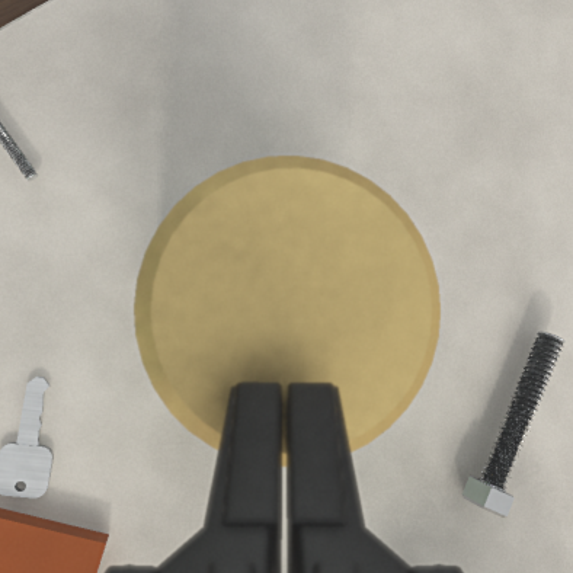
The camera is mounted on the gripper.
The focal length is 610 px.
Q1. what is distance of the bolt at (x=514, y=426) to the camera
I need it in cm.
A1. around 25 cm

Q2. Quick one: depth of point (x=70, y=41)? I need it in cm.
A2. around 24 cm

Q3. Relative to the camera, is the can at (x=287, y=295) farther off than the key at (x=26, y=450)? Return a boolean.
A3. false

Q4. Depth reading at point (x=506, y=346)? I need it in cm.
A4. around 27 cm

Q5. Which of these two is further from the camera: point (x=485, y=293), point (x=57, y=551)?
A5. point (x=485, y=293)

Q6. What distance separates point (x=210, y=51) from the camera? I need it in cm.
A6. around 25 cm

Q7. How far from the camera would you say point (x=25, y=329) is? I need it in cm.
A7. around 23 cm

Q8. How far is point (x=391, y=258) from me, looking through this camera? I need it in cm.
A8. around 14 cm

